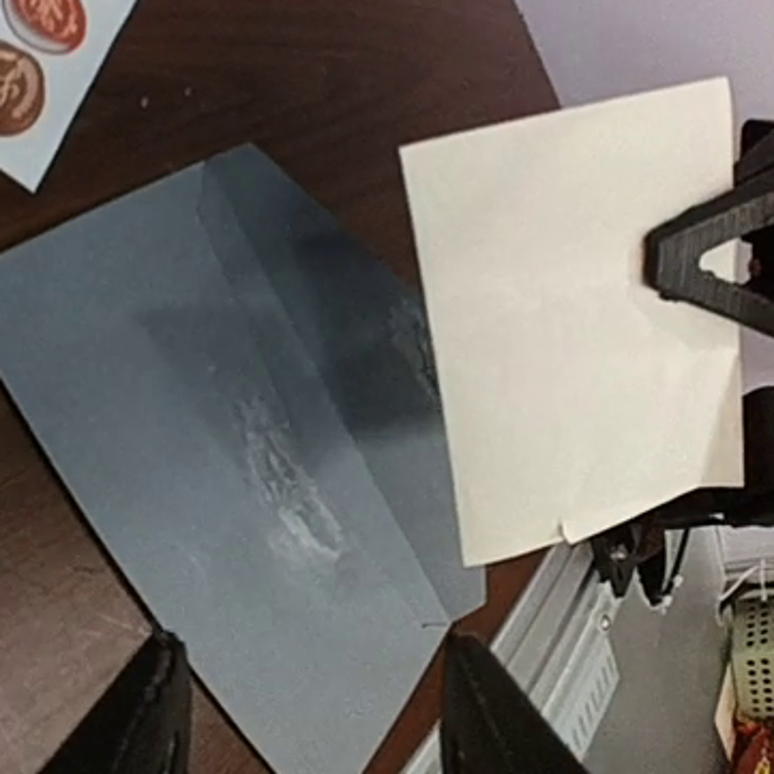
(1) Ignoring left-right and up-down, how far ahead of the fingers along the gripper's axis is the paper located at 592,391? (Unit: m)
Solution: 0.10
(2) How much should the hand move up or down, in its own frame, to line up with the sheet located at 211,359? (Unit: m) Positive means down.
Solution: 0.03
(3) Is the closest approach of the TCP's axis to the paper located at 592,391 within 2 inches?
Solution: no
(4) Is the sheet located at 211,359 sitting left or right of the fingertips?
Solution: left
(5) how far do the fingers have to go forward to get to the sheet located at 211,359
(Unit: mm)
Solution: 141
